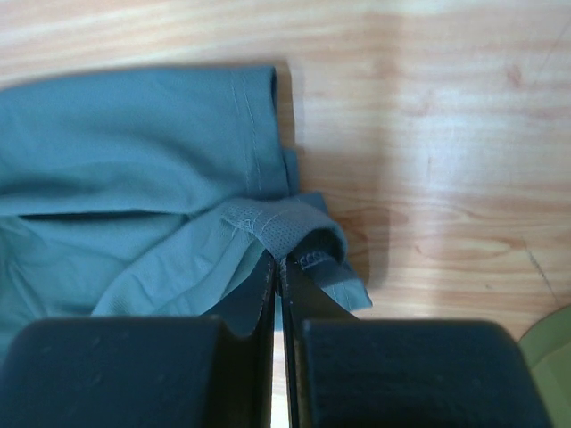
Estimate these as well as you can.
Input: What's the z-distance of the point at (462, 31) from the camera (centimetres)?
Output: 14.0
Input: What depth would a depth sensor at the camera report for the point at (360, 196) (centimetres)?
Output: 18.0
Input: What's the camera's distance to the point at (513, 318) (centimetres)?
Output: 18.4
